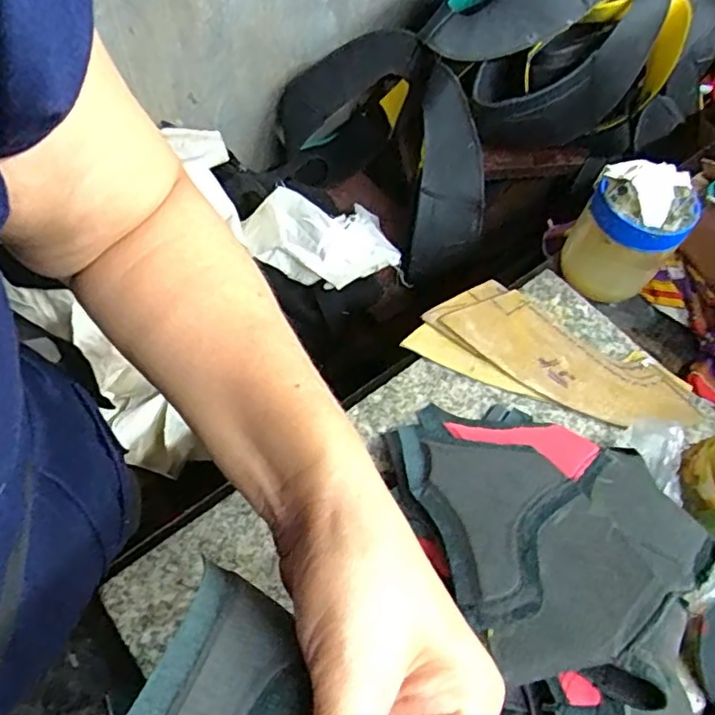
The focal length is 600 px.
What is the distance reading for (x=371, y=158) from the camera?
2.899 ft

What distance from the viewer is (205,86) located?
77.0cm

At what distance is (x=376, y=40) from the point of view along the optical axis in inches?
28.77

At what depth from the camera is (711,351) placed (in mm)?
477

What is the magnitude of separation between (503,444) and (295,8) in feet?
2.127

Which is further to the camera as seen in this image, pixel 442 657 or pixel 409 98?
pixel 409 98

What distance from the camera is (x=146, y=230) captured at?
0.287 meters

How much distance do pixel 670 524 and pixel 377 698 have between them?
8.53 inches

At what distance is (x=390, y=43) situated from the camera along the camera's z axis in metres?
0.720

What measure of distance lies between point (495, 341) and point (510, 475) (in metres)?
0.137

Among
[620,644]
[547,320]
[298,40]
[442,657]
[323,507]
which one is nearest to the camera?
[442,657]

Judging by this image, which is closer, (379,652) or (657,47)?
(379,652)

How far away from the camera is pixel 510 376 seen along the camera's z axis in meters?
0.441

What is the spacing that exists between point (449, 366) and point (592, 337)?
0.385 feet

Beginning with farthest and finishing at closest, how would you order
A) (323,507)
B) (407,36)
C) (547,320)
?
(407,36) > (547,320) > (323,507)

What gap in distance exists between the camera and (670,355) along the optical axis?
48.6 cm

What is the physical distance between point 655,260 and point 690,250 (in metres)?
0.049

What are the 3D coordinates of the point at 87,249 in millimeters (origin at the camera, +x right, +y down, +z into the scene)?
(-123, -50, 277)

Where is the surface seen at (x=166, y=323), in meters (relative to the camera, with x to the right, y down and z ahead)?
(-0.087, -0.016, 0.274)

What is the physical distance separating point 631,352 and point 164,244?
0.353 meters

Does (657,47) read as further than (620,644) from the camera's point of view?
Yes

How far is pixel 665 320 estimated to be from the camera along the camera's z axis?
501 mm

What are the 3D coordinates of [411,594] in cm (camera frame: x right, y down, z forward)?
(1.8, 7.8, 19.9)
